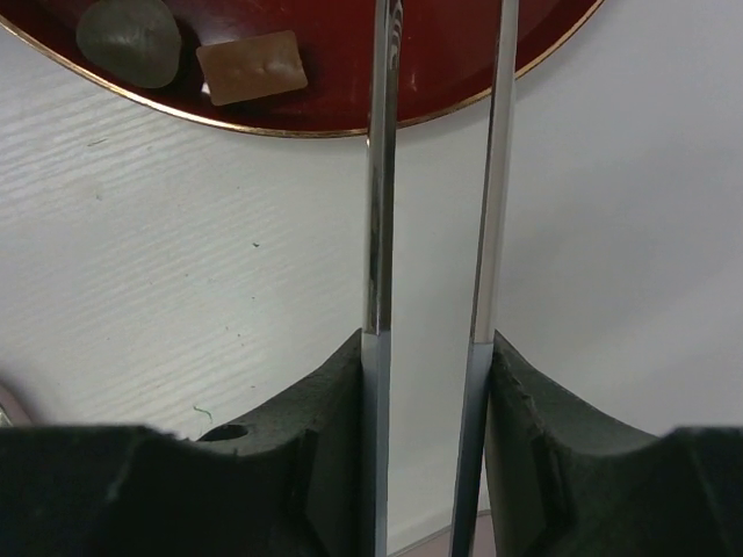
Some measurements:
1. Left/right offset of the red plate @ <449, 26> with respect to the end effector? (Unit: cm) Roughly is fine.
Right: 1 cm
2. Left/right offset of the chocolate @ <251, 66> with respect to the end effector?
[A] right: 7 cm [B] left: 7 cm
[B]
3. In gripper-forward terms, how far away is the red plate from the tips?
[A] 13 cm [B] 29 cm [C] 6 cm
[A]
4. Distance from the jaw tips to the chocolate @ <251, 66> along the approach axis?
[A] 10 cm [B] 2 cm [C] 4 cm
[A]
